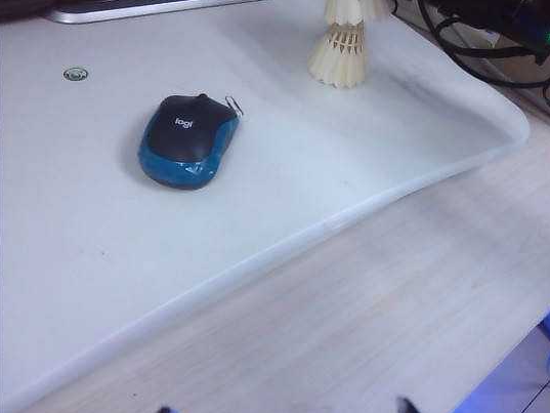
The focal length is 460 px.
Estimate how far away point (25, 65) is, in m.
0.377
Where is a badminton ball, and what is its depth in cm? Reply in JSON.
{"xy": [336, 62], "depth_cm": 44.3}
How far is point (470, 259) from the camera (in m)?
0.433
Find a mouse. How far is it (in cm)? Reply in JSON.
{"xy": [187, 133], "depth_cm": 31.9}
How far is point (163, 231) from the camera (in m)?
0.308
